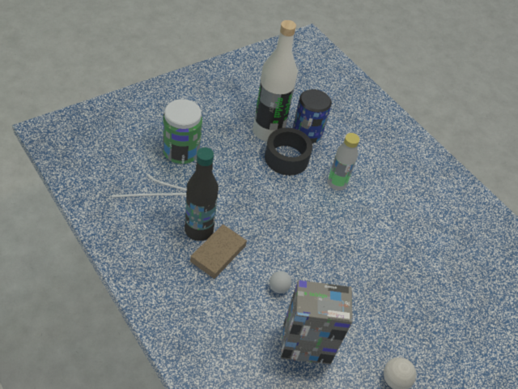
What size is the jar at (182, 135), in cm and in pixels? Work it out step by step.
True span ≈ 14.0 cm
Edge pixels: (182, 99), (182, 163)
Span in pixels = 163 − 99 = 64 px
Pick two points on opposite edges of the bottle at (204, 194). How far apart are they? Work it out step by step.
True span ≈ 5.7 cm
Edge pixels: (186, 193), (216, 195)
Span in pixels = √((216 − 186)² + (195 − 193)²) = 30 px
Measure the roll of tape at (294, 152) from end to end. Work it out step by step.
True span ≈ 9.8 cm
Edge pixels: (266, 147), (310, 155)
Span in pixels = √((310 − 266)² + (155 − 147)²) = 45 px
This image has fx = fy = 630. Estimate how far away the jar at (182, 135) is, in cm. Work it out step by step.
Depth = focal length × true span / span in pixels = 630 × 14.0 / 64 = 137.8 cm
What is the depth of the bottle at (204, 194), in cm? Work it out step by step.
Depth = focal length × true span / span in pixels = 630 × 5.7 / 30 = 119.7 cm
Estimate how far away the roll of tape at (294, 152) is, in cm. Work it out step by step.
Depth = focal length × true span / span in pixels = 630 × 9.8 / 45 = 137.2 cm
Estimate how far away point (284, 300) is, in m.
1.209
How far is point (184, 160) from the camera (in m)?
1.372
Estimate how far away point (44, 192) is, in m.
2.399
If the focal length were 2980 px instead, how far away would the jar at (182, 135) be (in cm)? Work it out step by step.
Depth = focal length × true span / span in pixels = 2980 × 14.0 / 64 = 651.9 cm
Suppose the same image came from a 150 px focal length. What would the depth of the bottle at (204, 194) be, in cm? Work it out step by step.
Depth = focal length × true span / span in pixels = 150 × 5.7 / 30 = 28.5 cm
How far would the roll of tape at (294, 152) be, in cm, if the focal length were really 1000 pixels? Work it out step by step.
Depth = focal length × true span / span in pixels = 1000 × 9.8 / 45 = 217.8 cm
